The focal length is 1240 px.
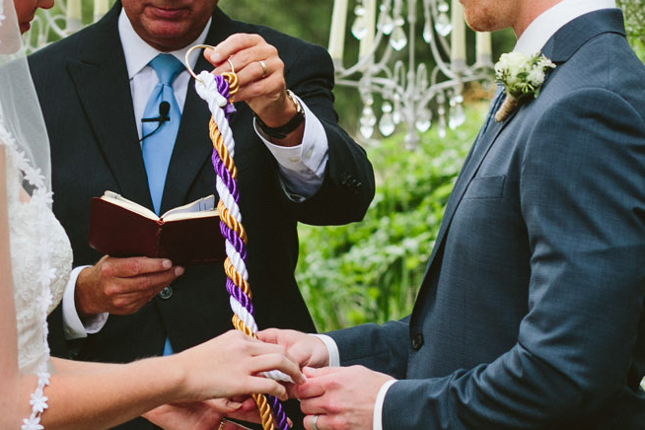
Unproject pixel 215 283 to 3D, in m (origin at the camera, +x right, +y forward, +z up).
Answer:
(-0.26, 2.98, -0.16)

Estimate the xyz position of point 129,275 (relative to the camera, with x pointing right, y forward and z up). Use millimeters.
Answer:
(-404, 2585, -127)

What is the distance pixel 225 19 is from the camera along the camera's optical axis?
3.21 metres

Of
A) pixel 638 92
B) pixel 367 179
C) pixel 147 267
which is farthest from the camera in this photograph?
pixel 367 179

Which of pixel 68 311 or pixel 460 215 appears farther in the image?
pixel 68 311

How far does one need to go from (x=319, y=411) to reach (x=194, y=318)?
0.59 metres

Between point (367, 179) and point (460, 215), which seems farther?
point (367, 179)

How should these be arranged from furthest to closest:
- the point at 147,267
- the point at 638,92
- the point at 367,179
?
the point at 367,179, the point at 147,267, the point at 638,92

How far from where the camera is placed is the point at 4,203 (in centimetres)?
211

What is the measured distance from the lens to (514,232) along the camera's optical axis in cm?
226

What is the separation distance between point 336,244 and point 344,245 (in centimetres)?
9

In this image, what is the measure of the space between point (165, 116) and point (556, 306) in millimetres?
1317

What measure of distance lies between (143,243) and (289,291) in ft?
2.25

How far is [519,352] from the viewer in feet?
6.95

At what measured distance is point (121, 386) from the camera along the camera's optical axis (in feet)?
7.44

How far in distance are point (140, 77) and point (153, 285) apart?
0.68 m

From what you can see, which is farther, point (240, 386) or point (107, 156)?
point (107, 156)

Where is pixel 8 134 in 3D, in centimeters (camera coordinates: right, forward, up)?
(-56, 218, 14)

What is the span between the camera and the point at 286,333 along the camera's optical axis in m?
2.63

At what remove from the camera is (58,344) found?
2.89 meters

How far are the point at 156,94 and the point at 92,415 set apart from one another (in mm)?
1059

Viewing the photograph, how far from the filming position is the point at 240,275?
2451 mm

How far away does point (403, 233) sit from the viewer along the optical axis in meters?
7.54
